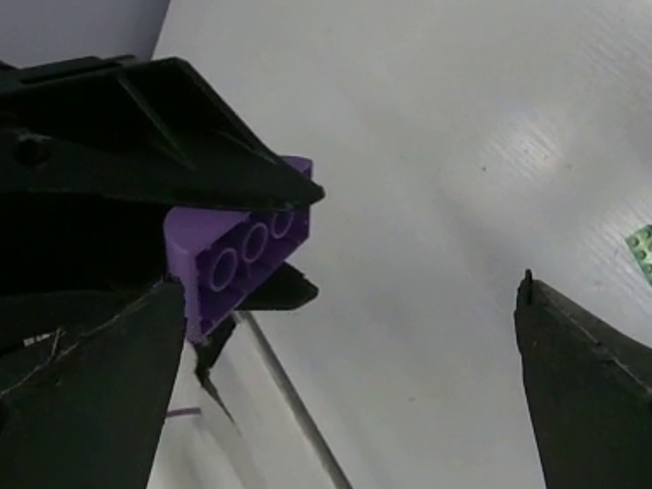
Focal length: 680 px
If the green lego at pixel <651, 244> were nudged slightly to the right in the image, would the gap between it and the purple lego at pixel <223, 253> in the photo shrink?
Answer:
no
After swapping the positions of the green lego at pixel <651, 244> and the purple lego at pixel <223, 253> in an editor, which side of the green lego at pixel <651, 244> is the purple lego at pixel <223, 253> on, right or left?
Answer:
right
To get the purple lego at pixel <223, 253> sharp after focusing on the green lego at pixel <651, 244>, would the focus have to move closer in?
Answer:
yes
